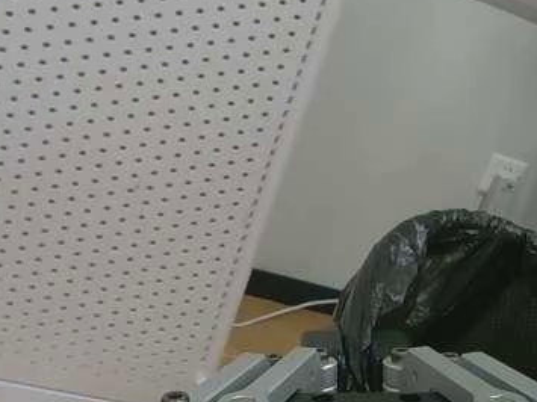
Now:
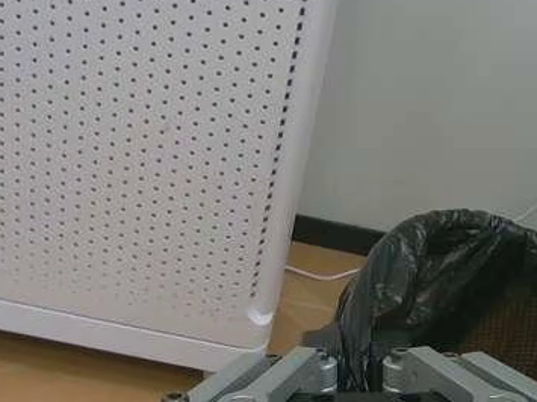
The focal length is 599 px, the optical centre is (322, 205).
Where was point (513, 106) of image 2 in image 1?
[424, 167]
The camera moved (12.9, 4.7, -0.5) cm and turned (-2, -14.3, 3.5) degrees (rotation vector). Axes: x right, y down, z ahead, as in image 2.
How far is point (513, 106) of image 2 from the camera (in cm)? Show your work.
Match in image 1: (424, 167)
Lens distortion: small
With the camera's turn undone = (424, 167) rotated by (2, 14.3, -3.5) degrees = (585, 131)
Disparity in x = 585 - 513 = 72 px
Pixels from centre = 585 - 322 = 263 px
Depth = (focal length * move right - pixels from centre * move ahead) / disparity = (599 * 12.9 - 263 * (-0.5)) / 72 = (7727.1 - (-131.5)) / 72 = 7858.6 / 72 = 109.1 cm
